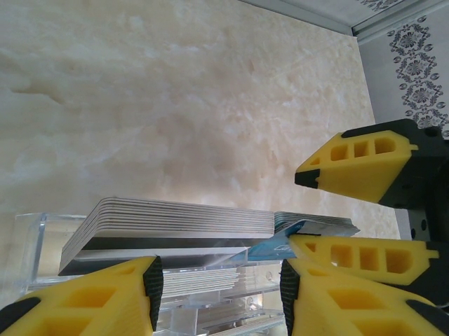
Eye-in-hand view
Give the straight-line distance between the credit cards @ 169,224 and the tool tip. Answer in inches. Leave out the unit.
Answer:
1.0
